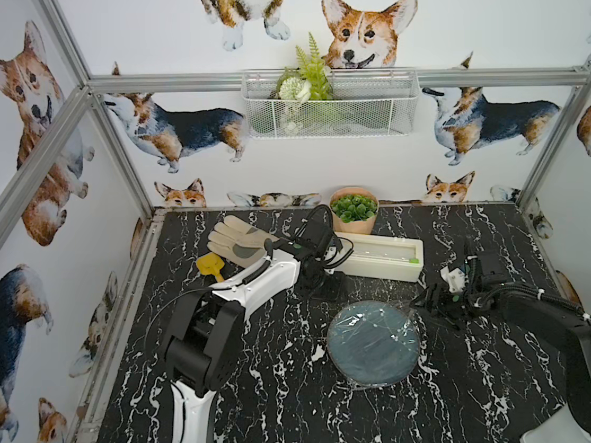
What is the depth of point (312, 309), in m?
1.015
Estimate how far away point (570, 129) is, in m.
1.037
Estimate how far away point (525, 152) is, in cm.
114.3
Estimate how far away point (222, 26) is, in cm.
86.7
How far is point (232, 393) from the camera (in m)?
0.876
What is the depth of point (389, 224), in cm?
120.1
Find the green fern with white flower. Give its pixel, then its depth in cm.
(308, 80), 83.4 cm
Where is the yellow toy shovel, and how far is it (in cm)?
(210, 264), 108.9 cm
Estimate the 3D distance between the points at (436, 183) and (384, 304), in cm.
46.6
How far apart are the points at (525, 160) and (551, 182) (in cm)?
10.4
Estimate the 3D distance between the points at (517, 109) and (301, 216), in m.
0.662
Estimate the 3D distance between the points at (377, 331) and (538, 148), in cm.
70.4
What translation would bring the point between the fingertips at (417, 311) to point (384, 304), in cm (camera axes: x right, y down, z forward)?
-7.1, -0.9, 4.5
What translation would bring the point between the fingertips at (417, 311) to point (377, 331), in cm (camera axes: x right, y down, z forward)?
-9.1, 5.2, 1.8
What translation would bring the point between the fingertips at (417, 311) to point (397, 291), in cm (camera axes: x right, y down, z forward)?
-2.5, -3.4, 11.0
